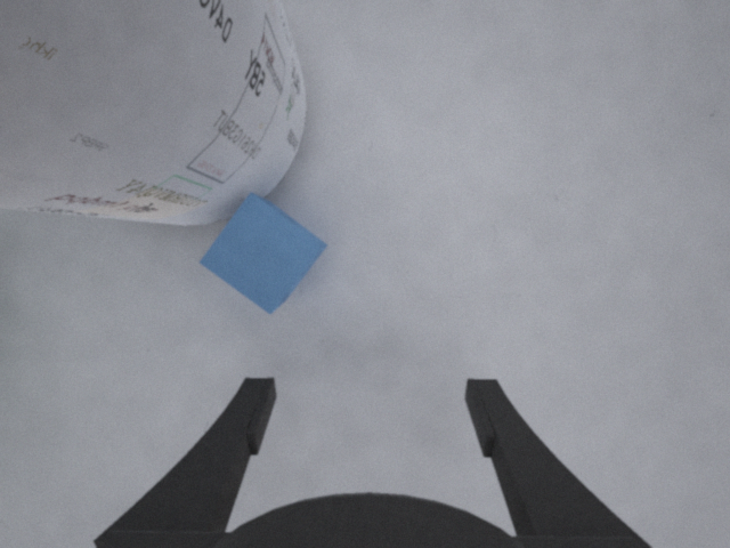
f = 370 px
camera to the cube at (262, 252) distance pls
Answer:
~3.9 inches.
Please tell me the depth of point (164, 440) as seen from the camera.
Answer:
~5.0 inches.
The cube at (262, 252) from point (517, 388), distance?
Answer:
~3.8 inches.
